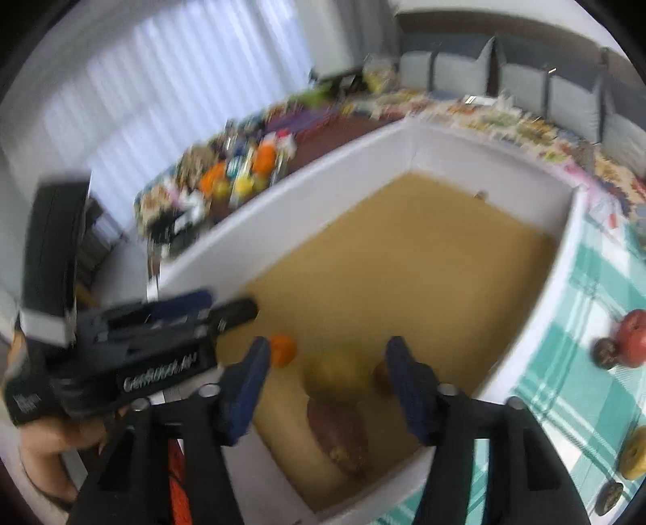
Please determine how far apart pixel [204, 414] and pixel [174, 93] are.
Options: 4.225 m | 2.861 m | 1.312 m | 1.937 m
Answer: 2.861 m
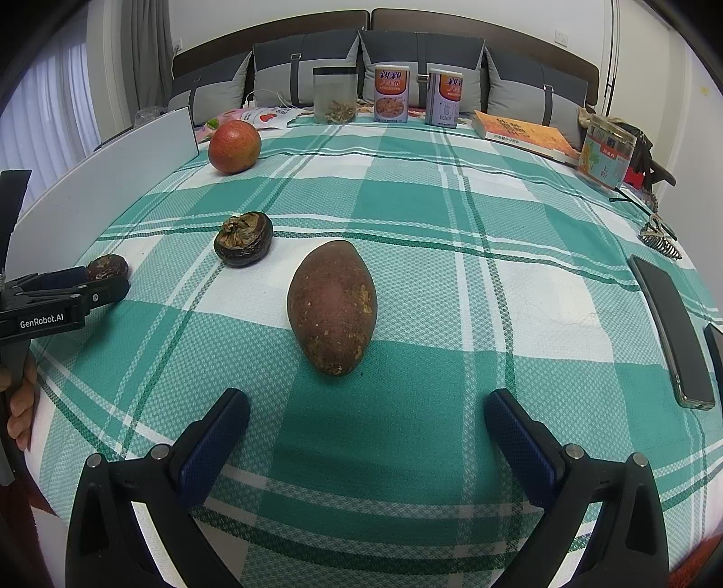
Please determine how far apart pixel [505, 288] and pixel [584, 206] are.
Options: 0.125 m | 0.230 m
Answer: 0.230 m
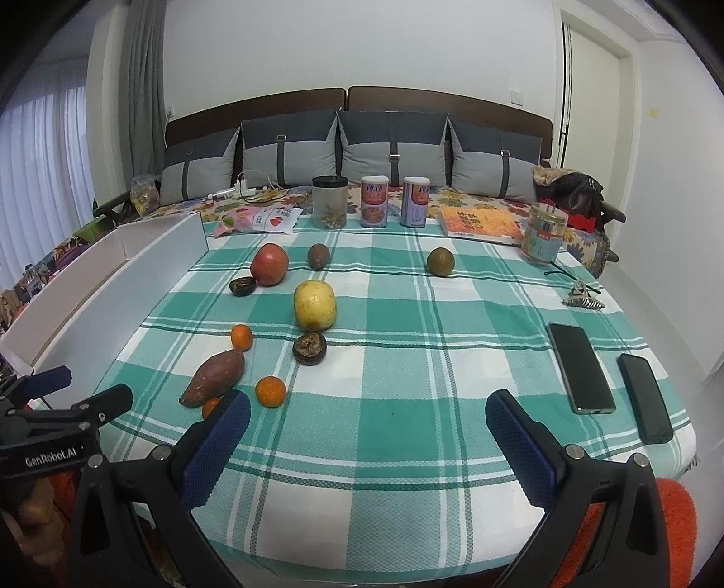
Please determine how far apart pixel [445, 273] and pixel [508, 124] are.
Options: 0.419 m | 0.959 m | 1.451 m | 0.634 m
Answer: 1.451 m
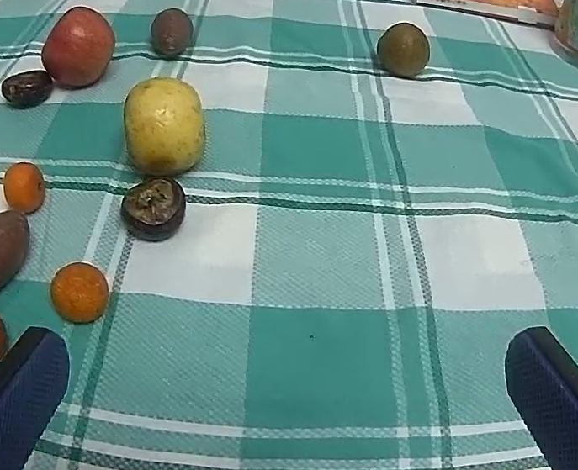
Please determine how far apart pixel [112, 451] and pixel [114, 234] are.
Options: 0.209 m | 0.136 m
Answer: 0.136 m
